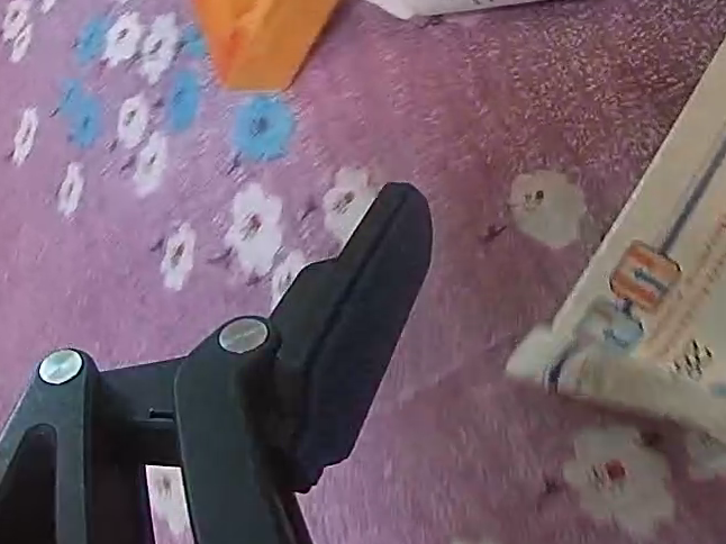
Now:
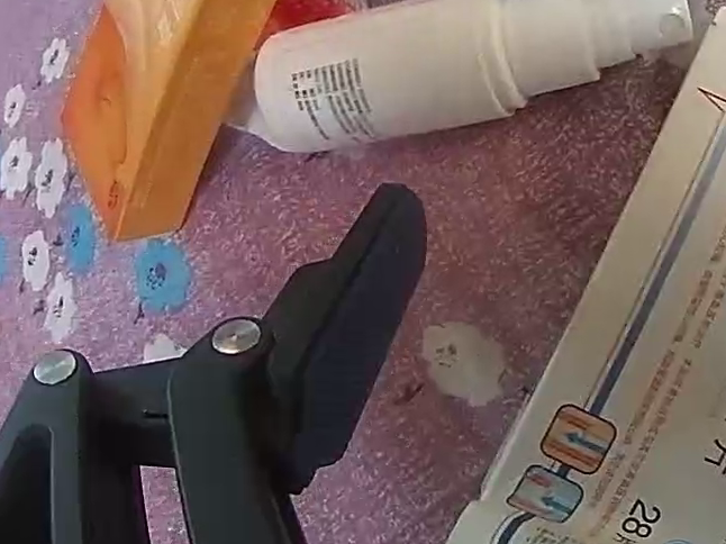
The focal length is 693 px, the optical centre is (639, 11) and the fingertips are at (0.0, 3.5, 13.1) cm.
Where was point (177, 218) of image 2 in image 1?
[286, 77]
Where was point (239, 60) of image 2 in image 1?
out of view
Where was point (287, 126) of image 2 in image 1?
out of view
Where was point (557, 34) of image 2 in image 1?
out of view
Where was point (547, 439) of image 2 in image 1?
[615, 274]
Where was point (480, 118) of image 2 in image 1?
out of view
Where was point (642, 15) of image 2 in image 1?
out of view
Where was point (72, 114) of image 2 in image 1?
out of view
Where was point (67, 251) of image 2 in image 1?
[168, 111]
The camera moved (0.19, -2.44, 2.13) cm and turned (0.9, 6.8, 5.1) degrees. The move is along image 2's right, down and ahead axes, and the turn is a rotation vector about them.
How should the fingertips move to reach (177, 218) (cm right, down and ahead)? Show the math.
Match in image 1: (286, 77)
Lens distortion: too large to triangulate
Depth by eye ~ 15.0 cm
Right of the camera ~ -12.5 cm
Down from the camera ~ 5.6 cm
Offset = (right, down, depth) - fingertips = (-12.5, 5.6, 15.0) - (0.0, 3.5, 13.1) = (-12.5, 2.1, 1.9) cm
Would closing now pinch that exact spot? no
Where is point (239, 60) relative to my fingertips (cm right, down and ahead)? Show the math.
Match in image 1: out of view, so can't triangulate
Depth by eye ~ 13.7 cm
Right of the camera ~ -9.0 cm
Down from the camera ~ 1.1 cm
Offset = (right, down, depth) - fingertips = (-9.0, 1.1, 13.7) - (0.0, 3.5, 13.1) = (-9.0, -2.4, 0.6) cm
Would closing now pinch that exact spot? no
